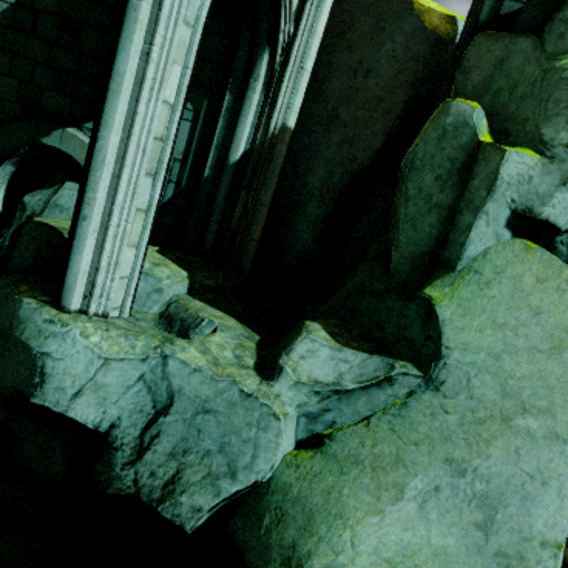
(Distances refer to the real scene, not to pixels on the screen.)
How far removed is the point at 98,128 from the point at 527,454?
5.57 m

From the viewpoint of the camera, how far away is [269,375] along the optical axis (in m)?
5.58

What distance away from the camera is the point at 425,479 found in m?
4.68

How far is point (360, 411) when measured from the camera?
5.19 metres

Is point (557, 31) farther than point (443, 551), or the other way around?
point (557, 31)

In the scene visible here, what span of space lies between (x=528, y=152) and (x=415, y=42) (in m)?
3.99

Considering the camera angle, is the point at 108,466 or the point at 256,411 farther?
the point at 108,466

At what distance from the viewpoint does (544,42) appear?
5.50 metres

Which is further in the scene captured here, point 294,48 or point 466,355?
point 294,48

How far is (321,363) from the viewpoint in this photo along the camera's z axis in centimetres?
544

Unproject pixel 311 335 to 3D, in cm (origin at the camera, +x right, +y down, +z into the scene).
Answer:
(33, 62, 567)

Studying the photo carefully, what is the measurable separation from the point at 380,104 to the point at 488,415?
5.47m

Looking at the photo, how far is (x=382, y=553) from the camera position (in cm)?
456

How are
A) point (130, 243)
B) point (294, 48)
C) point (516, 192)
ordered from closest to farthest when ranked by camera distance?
point (516, 192) → point (130, 243) → point (294, 48)

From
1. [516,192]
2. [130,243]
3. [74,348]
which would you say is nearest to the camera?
[516,192]

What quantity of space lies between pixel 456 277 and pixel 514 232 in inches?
32.4

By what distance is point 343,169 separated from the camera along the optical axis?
8246 mm

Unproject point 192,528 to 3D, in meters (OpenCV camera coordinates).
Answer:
(-1.02, 2.79, 5.48)

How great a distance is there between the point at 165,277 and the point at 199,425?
2.63 m

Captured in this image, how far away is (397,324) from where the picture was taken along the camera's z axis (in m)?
5.64

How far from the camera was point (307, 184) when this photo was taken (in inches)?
338

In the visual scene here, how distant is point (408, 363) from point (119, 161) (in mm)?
3786

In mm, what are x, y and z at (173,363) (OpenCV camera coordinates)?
(-1208, 913, 5549)
